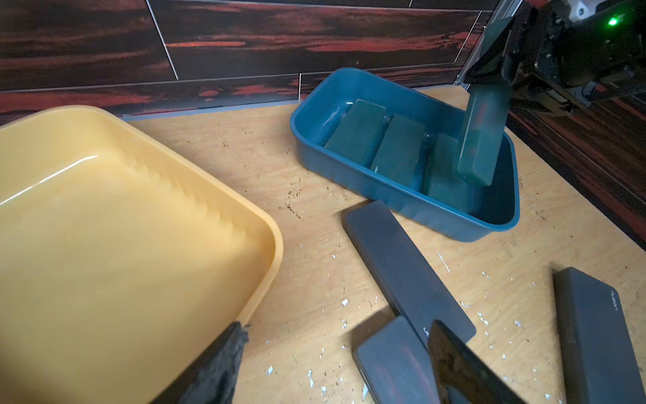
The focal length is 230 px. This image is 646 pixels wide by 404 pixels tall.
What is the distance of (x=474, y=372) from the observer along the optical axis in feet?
0.218

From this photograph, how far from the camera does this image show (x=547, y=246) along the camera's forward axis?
1.243 feet

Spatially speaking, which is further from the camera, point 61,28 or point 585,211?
point 585,211

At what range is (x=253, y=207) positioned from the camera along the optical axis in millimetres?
234

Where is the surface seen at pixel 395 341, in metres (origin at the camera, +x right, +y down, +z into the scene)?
(0.068, 0.136, 0.240)

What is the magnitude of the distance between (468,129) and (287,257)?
0.281 meters

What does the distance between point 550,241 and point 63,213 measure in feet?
2.306

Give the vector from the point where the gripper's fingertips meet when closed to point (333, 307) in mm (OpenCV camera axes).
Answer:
(3, 65, 177)

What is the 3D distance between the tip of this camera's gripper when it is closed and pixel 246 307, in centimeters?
12.2

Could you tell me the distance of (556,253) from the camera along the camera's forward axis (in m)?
0.374

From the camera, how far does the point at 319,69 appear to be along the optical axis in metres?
0.472

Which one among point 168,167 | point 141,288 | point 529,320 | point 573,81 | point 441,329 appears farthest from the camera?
point 529,320

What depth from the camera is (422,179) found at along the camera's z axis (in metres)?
0.401

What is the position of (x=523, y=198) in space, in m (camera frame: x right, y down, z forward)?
(0.369, -0.012, 0.434)

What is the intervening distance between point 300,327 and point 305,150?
0.704 feet

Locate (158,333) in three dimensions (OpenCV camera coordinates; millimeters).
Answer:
(-173, 121, 227)

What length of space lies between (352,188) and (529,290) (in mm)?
291

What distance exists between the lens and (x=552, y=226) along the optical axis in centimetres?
40.6

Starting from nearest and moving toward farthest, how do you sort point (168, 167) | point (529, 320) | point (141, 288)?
point (141, 288), point (168, 167), point (529, 320)

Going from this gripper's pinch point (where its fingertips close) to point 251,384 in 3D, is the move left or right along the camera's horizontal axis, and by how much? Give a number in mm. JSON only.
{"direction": "left", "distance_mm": 78}

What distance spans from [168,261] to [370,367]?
0.818 feet

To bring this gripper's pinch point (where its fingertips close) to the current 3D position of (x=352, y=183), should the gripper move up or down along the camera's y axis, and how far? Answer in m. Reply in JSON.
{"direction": "up", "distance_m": 0.079}

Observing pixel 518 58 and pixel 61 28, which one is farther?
pixel 61 28

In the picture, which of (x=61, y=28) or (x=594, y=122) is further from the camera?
(x=594, y=122)

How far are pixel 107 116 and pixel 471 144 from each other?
0.443 m

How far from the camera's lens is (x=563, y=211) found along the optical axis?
1.418 ft

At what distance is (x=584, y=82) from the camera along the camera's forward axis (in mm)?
209
